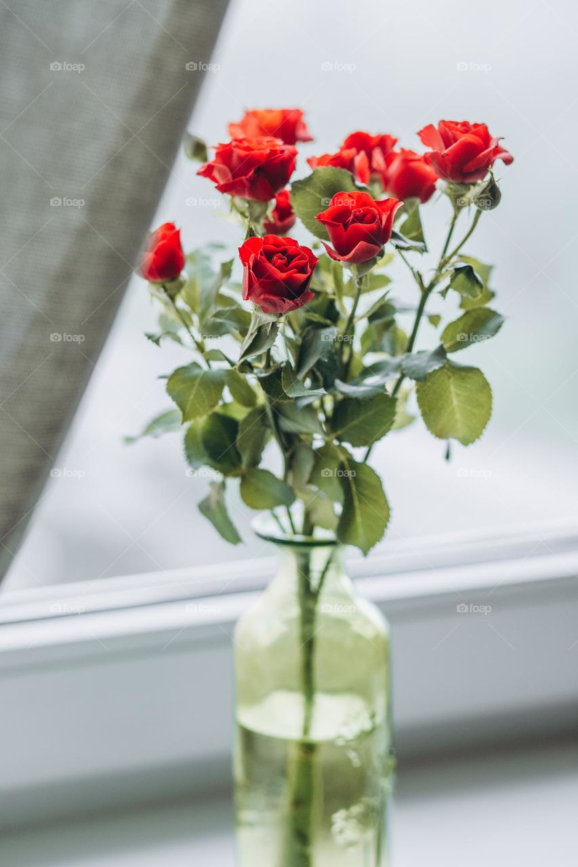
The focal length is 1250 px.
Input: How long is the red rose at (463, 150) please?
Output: ~4.0 centimeters
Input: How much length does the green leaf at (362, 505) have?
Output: ~4.7 centimeters
